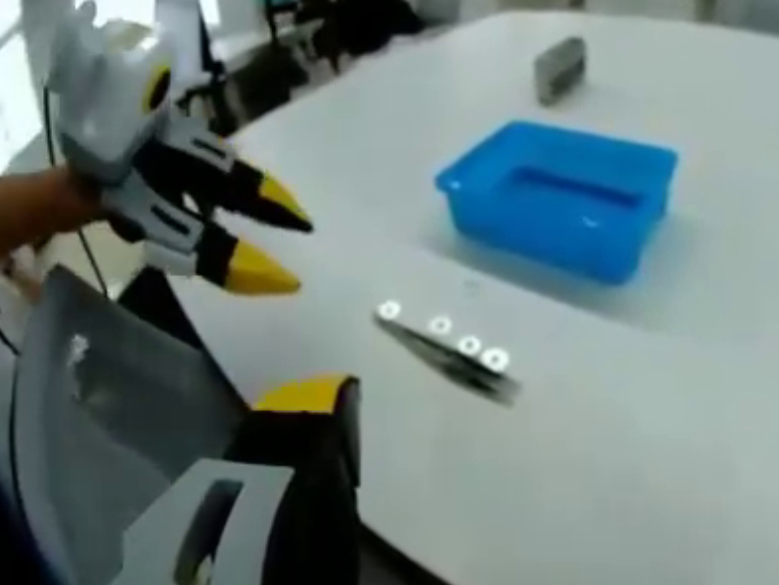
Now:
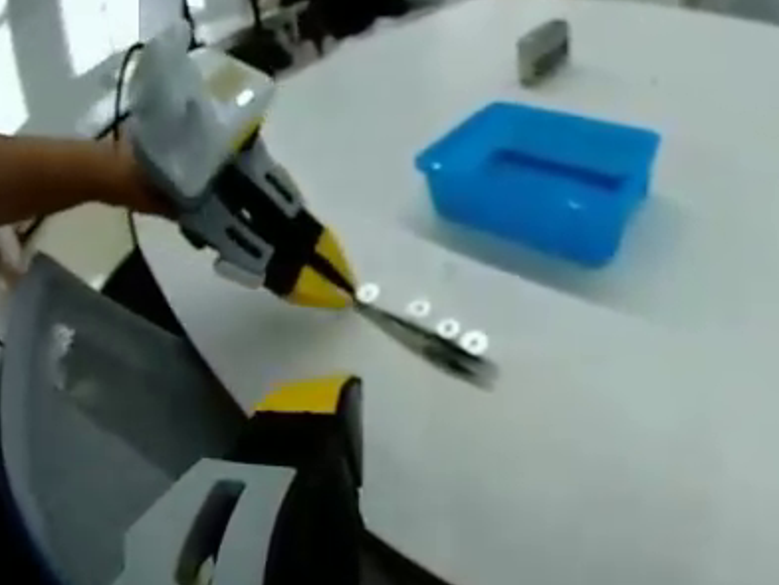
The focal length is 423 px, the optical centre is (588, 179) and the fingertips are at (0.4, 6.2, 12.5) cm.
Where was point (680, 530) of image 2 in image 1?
[691, 540]
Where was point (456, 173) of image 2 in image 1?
[476, 192]
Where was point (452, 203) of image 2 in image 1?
[473, 222]
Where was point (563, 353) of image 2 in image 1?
[582, 370]
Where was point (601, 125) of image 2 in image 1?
[619, 144]
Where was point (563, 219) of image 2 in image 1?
[582, 237]
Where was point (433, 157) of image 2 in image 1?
[452, 176]
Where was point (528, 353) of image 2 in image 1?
[547, 370]
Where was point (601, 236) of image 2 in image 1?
[620, 254]
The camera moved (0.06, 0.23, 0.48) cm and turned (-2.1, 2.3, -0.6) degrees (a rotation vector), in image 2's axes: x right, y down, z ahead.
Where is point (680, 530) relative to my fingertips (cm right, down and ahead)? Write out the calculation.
In image 1: (691, 540)
Lens distortion: too large to triangulate
Depth ≈ 14.8 cm
Right of the camera ≈ 4.5 cm
Down from the camera ≈ 17.0 cm
Offset = (right, down, depth) - fingertips = (4.5, 17.0, 14.8) - (0.4, 6.2, 12.5) = (4.1, 10.8, 2.3) cm
Would the fingertips close on that exact spot? no
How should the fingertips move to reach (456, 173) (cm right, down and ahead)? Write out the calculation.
In image 1: (476, 192)
Lens distortion: small
Corrected for the turn = (476, 192) rotated by (2.1, -2.3, 0.6) degrees = (458, 175)
Parallax in x = 458 - 456 = 2 px, too small to triangulate
Depth ≈ 29.8 cm
Right of the camera ≈ -9.6 cm
Down from the camera ≈ -0.4 cm
Offset = (right, down, depth) - fingertips = (-9.6, -0.4, 29.8) - (0.4, 6.2, 12.5) = (-10.0, -6.6, 17.3) cm
Would the fingertips close on that exact spot? no
